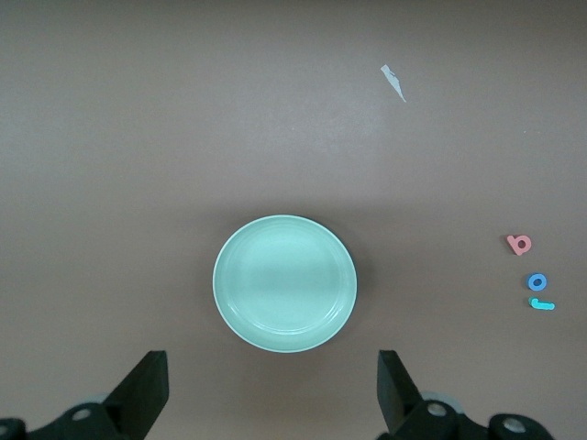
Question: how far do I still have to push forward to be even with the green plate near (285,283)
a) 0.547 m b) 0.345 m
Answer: b) 0.345 m

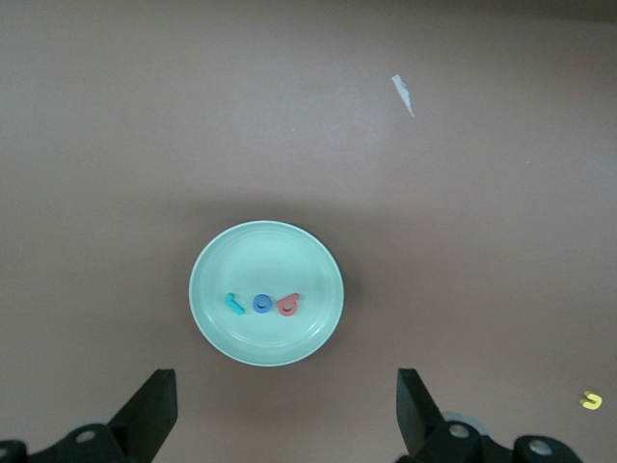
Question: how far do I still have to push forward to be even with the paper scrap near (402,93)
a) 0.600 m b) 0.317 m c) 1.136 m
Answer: b) 0.317 m

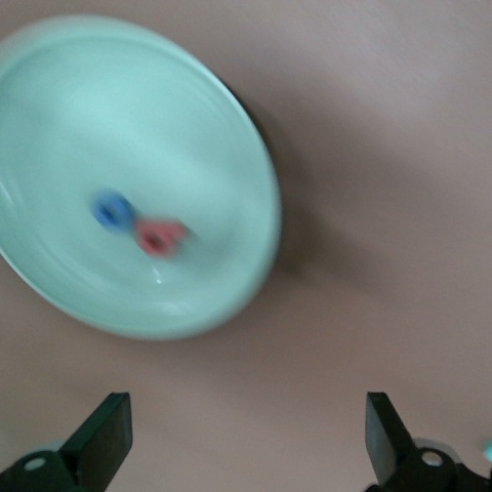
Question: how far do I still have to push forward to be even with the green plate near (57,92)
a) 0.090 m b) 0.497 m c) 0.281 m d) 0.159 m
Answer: a) 0.090 m

